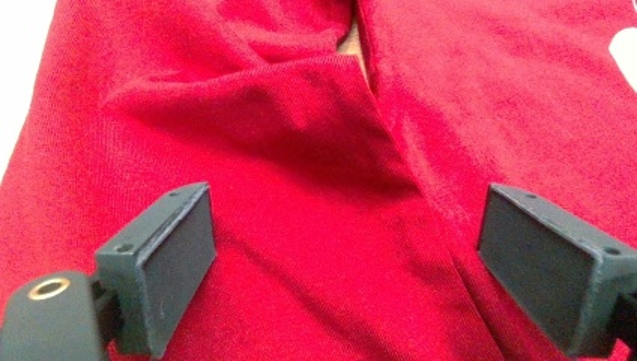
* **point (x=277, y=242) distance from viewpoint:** 9.0 centimeters.
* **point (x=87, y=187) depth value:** 9.3 centimeters.
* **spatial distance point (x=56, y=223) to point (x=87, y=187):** 1.2 centimeters.
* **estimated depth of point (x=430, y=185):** 9.9 centimeters.
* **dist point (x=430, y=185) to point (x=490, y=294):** 3.3 centimeters.
